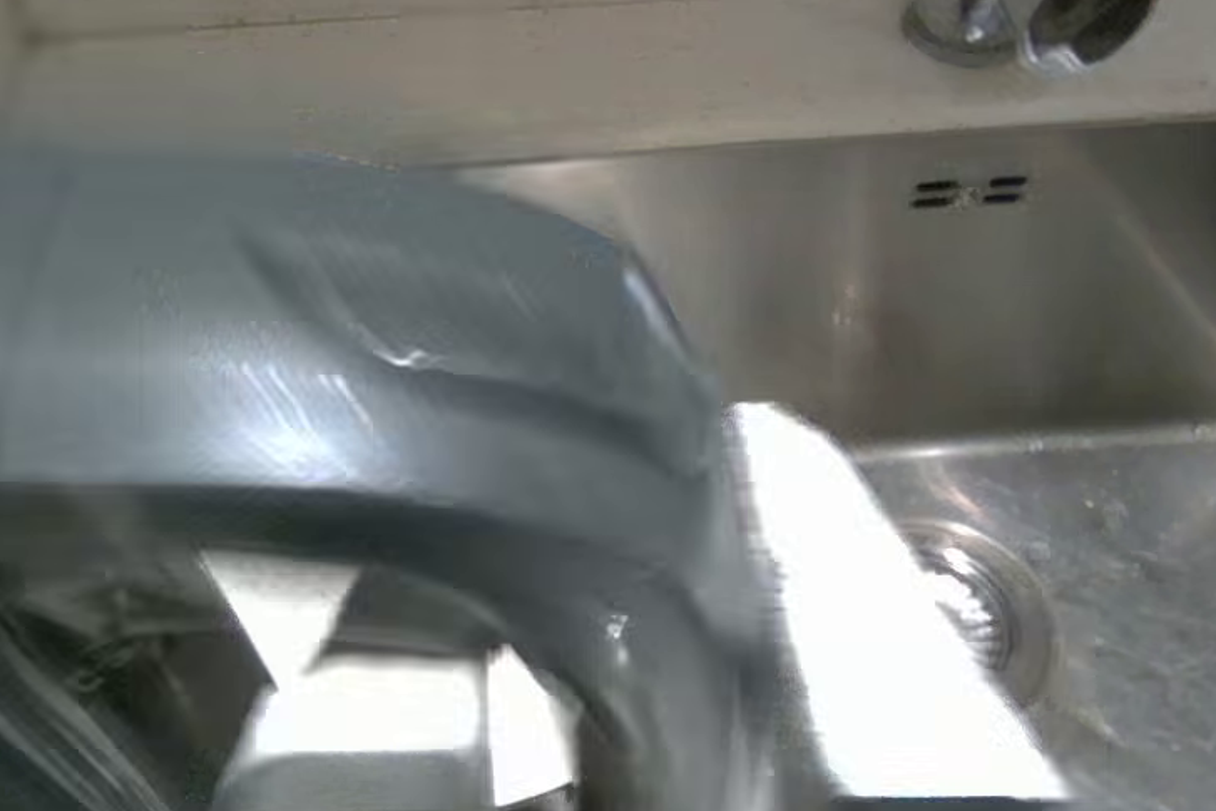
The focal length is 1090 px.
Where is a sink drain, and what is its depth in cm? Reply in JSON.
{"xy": [986, 592], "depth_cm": 55.3}
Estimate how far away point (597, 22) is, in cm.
46.4
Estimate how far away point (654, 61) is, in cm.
45.1
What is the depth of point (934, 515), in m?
0.578
